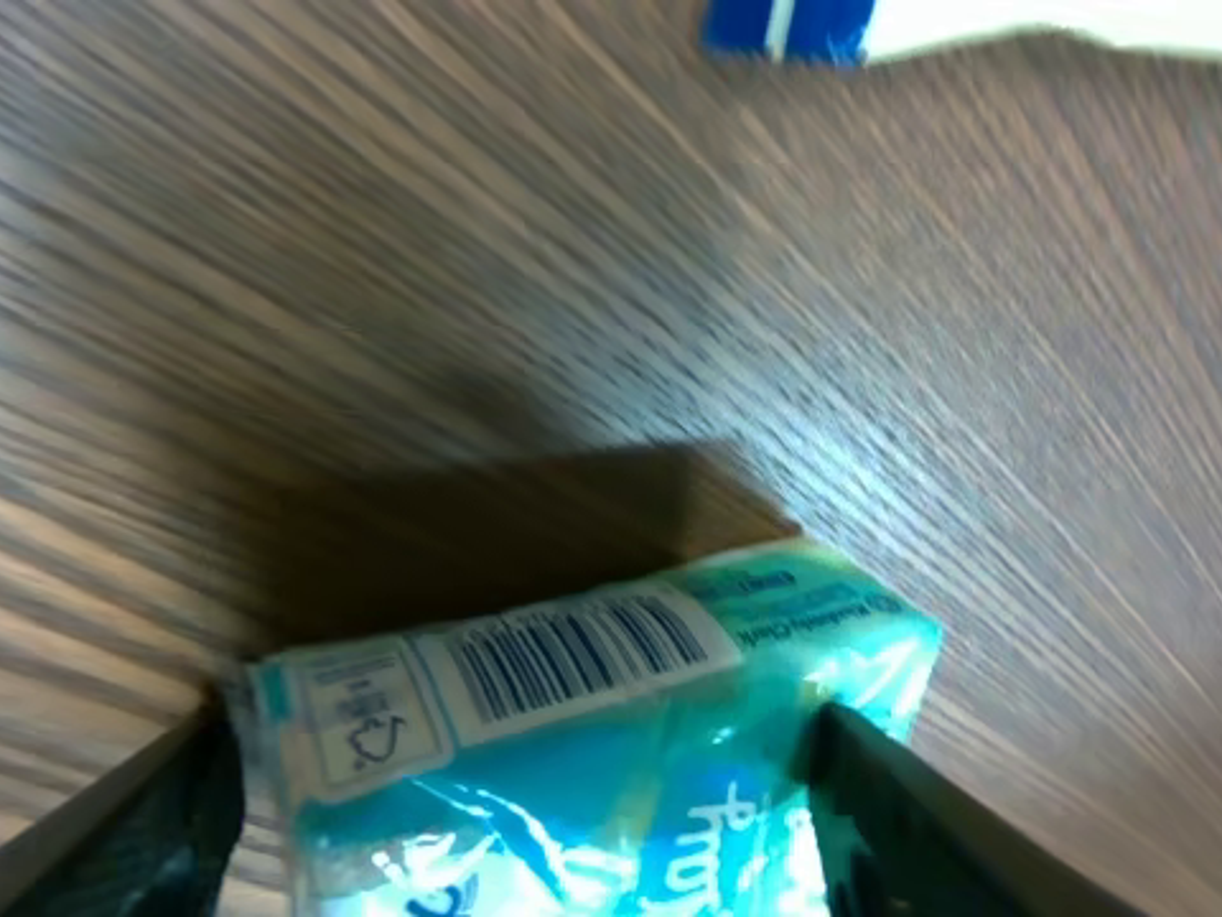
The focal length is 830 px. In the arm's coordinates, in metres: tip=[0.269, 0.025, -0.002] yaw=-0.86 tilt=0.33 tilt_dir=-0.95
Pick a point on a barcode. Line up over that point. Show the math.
Barcode: at (543, 658)
Where the gripper would land: (518, 752)
Offset right in the picture ≈ 0.003 m
Offset up in the picture ≈ 0.014 m
Picture right, in the arm's axes = (cos(yaw), sin(yaw)) = (cos(-0.86), sin(-0.86)) = (0.652, -0.758)
Picture up, in the arm's axes = (-sin(yaw), cos(yaw)) = (0.758, 0.652)
Move = offset right × picture right + offset up × picture up = 0.003 × (0.652, -0.758) + 0.014 × (0.758, 0.652) = (0.013, 0.007) m
Goal = tip + move = (0.269, 0.025) + (0.013, 0.007) = (0.282, 0.032) m
Distance to move = √(0.013² + 0.007²) = 0.015 m
Lined up before moving (within 0.02 m)? 0.015 < 0.02, so yes
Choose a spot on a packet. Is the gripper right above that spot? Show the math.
Packet: at (533, 755)
Where the gripper would land: (518, 752)
Offset right in the picture ≈ -0.002 m
Offset up in the picture ≈ 0.011 m
Picture right, in the arm's axes = (cos(yaw), sin(yaw)) = (cos(-0.86), sin(-0.86)) = (0.652, -0.758)
Picture up, in the arm's axes = (-sin(yaw), cos(yaw)) = (0.758, 0.652)
Move = offset right × picture right + offset up × picture up = -0.002 × (0.652, -0.758) + 0.011 × (0.758, 0.652) = (0.007, 0.009) m
Goal = tip + move = (0.269, 0.025) + (0.007, 0.009) = (0.276, 0.034) m
Distance to move = √(0.007² + 0.009²) = 0.011 m
Lined up (within 0.02 m)? 0.011 < 0.02, so yes
